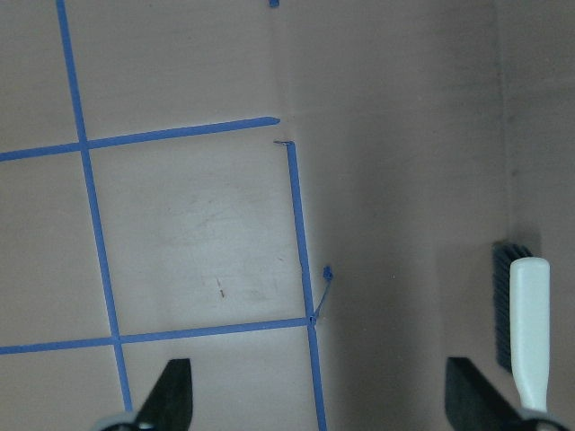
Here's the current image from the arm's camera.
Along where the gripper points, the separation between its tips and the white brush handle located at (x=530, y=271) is 26.4 centimetres.
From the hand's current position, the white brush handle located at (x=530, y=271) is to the right.
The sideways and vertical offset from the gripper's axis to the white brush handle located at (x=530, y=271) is 23.1 centimetres to the right and 2.8 centimetres down.
